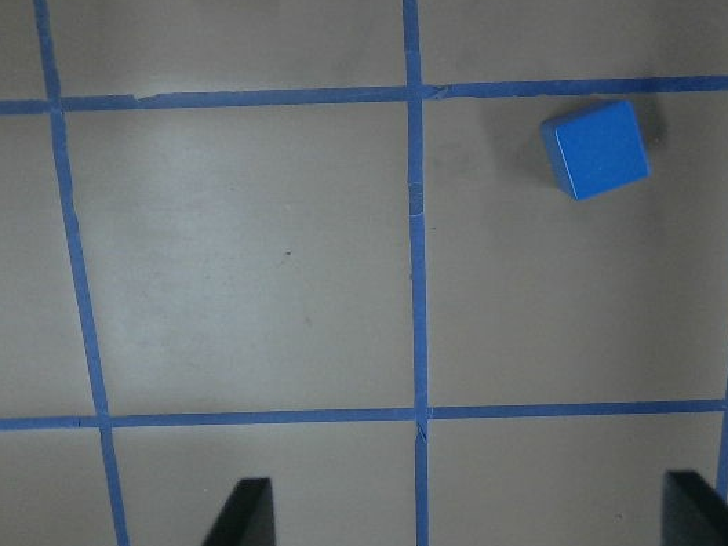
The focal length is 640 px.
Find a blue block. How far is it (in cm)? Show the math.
Position in the image: (593, 144)
Edges: (583, 109), (609, 189)
Span in pixels = √((609 - 583)² + (189 - 109)²) = 84 px
Physical span ≈ 5.3 cm
Distance = focal length · physical span / span in pixels = 640 · 5.3 / 84 = 40.4 cm
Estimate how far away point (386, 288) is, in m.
0.470
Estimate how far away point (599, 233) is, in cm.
46.0
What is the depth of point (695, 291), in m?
0.471
